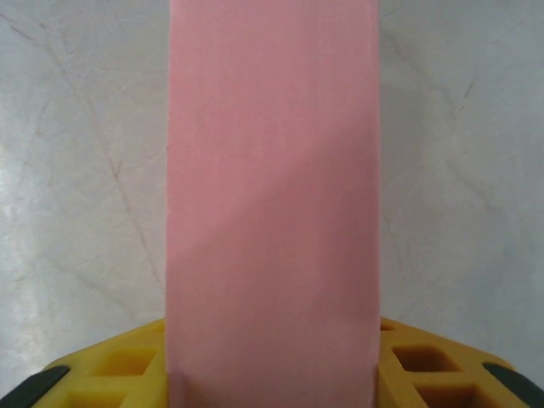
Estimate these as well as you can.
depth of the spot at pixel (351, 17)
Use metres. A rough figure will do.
0.06 m
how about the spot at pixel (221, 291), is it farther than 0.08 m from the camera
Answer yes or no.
no
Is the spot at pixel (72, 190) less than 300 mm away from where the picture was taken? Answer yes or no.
yes
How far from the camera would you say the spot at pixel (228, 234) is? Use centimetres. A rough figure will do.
6 cm
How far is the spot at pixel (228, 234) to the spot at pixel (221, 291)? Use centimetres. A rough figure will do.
1 cm
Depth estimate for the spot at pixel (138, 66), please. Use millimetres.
159 mm
